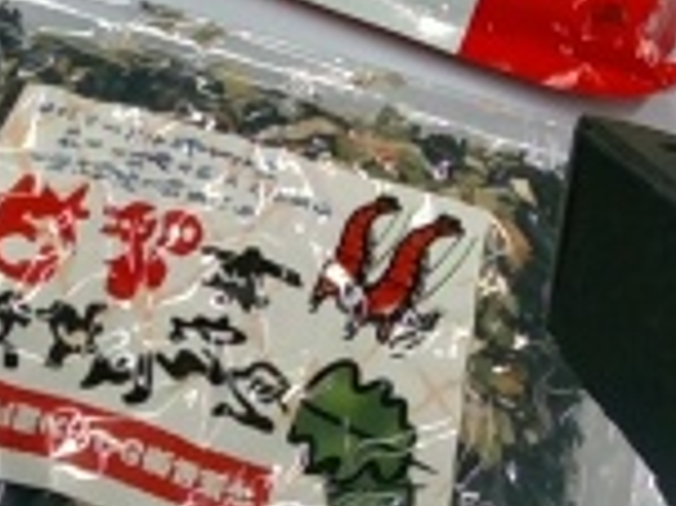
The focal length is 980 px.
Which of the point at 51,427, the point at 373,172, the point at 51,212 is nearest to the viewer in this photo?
the point at 51,427

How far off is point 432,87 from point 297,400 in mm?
103

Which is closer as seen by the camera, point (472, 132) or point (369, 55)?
point (472, 132)

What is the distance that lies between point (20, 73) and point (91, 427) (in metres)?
0.10

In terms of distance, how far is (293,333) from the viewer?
0.21 m

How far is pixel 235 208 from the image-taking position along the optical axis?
0.749 ft

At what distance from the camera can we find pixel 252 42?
10.25 inches

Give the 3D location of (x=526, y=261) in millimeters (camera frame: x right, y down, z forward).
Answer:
(43, 2, 238)

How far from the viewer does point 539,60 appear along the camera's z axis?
0.922ft

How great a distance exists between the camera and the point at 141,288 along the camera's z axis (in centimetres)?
21.1

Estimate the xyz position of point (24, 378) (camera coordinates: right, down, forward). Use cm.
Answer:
(-6.5, 2.6, 19.5)

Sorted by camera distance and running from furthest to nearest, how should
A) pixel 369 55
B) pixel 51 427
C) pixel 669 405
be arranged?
1. pixel 369 55
2. pixel 51 427
3. pixel 669 405

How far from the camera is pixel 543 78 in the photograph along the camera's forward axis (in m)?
0.28

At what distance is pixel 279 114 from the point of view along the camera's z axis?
24.8cm

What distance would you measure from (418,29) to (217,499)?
154mm

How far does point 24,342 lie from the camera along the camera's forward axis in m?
0.20

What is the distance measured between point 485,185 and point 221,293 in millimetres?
76

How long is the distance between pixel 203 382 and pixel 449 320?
5.8 centimetres

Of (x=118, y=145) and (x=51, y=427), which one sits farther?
(x=118, y=145)

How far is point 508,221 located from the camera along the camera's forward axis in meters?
0.24

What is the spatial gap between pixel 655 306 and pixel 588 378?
0.01 meters

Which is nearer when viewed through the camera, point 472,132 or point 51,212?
point 51,212

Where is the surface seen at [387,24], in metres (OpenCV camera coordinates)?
(0.013, -0.066, 0.284)
